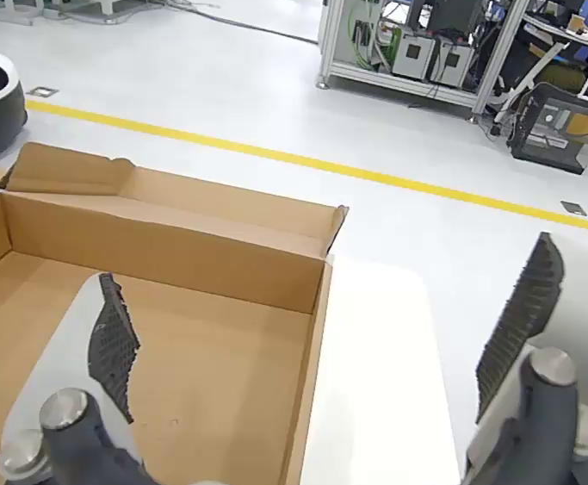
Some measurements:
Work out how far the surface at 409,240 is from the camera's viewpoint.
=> ~1.715m
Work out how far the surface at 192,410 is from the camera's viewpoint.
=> ~0.321m
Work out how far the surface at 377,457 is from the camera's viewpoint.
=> ~0.312m
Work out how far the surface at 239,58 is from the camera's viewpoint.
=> ~3.159m
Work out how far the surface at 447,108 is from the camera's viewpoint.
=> ~3.016m
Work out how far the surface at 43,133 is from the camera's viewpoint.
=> ~2.007m
